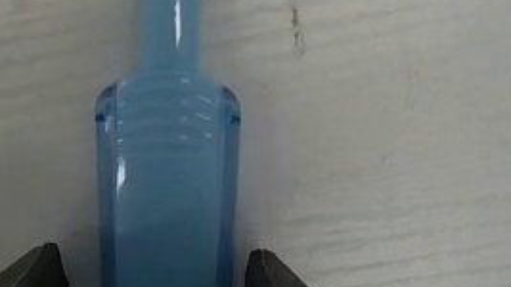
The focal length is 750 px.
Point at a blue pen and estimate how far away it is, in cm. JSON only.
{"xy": [169, 121], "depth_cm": 13.5}
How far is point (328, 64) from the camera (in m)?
0.147
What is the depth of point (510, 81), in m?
0.149
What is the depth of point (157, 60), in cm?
14.0
